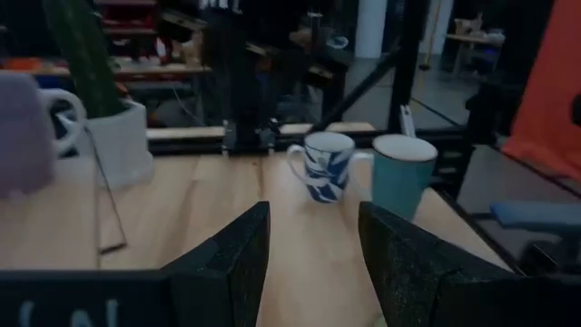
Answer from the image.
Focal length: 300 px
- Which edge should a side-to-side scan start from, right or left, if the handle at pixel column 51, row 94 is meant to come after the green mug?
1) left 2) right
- 2) right
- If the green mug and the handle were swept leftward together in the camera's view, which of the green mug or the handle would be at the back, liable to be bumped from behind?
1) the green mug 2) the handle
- 1) the green mug
